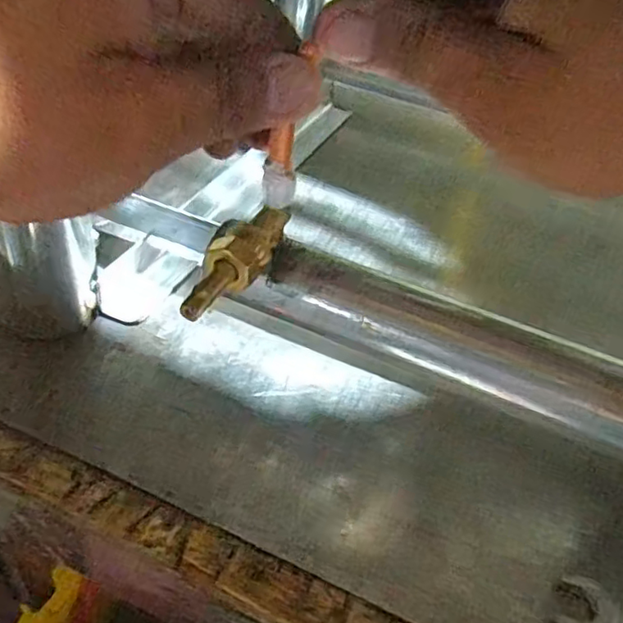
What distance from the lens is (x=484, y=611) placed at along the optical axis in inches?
9.65

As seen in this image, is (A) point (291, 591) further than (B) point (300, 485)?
No

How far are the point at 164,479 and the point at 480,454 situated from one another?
156mm

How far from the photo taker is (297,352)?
1.132 ft

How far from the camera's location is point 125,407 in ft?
0.994

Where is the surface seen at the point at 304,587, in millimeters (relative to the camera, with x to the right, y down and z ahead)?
(-3, 110, 243)

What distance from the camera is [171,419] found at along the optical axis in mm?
301

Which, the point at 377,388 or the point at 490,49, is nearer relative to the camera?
the point at 490,49

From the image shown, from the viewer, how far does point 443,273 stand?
416mm

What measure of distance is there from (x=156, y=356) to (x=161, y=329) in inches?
0.85

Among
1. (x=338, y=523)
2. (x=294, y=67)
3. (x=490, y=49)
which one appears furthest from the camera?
(x=338, y=523)

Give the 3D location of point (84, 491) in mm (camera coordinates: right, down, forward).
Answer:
(-99, 78, 265)

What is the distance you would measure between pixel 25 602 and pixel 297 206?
33.4cm

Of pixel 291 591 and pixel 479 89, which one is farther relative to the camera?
pixel 291 591

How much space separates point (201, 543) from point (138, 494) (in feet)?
0.118

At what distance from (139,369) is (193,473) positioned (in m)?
0.071

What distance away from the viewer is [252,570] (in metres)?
0.248

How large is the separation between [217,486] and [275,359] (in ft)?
0.281

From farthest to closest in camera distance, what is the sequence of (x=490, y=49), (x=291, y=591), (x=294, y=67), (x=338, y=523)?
(x=338, y=523) → (x=291, y=591) → (x=294, y=67) → (x=490, y=49)

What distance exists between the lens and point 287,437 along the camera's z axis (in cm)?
30.0

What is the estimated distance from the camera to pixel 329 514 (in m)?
0.271

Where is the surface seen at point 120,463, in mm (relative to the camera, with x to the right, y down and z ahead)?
(-86, 69, 275)

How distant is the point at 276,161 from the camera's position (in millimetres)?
211
